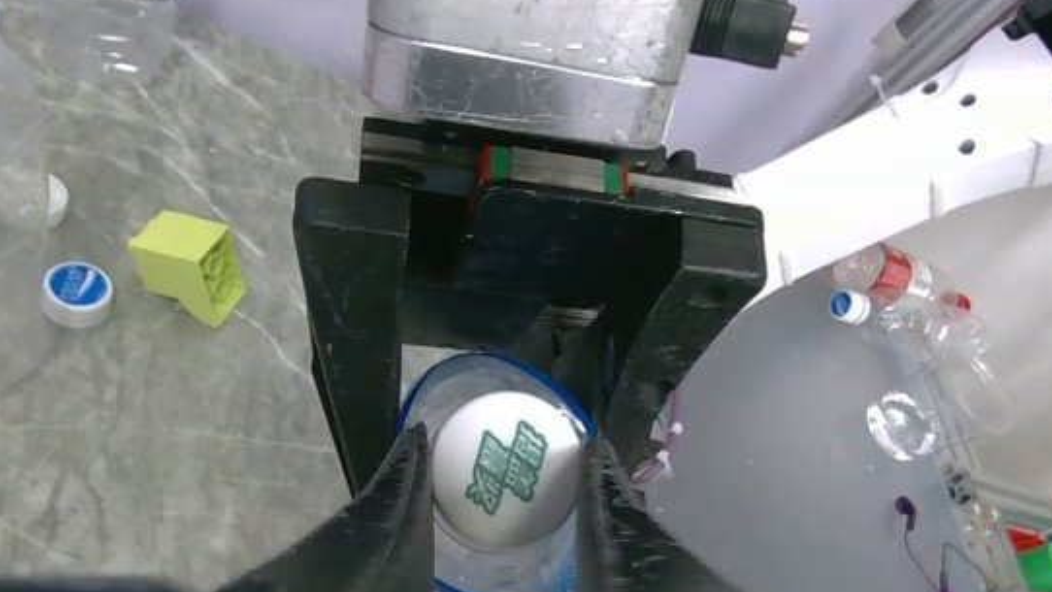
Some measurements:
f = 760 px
Suppose a sheet of paper hides the photo's right half. Would most of the yellow-green block @ column 187, row 261 be hidden? -> No
After a quarter turn to the right, which edge would the yellow-green block @ column 187, row 261 be closer to, the top or bottom? -> Top
